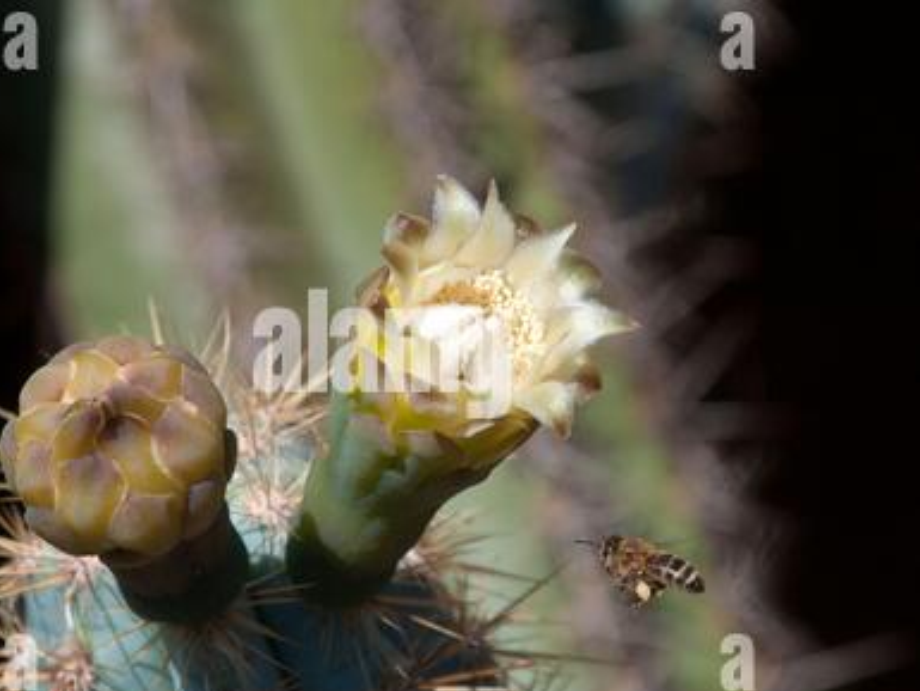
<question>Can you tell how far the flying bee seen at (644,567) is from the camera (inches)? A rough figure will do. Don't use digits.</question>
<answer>twelve inches</answer>
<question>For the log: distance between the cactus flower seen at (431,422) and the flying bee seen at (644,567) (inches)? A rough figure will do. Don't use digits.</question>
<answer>two inches</answer>
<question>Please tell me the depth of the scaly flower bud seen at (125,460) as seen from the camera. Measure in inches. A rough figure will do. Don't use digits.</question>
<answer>ten inches</answer>
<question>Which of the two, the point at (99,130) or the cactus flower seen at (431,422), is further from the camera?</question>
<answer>the point at (99,130)</answer>
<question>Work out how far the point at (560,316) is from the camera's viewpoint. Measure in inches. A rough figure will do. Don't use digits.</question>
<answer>ten inches</answer>
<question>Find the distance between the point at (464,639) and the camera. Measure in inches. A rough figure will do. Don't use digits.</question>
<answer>twelve inches</answer>
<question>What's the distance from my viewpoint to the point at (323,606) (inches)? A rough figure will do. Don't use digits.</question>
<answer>twelve inches</answer>
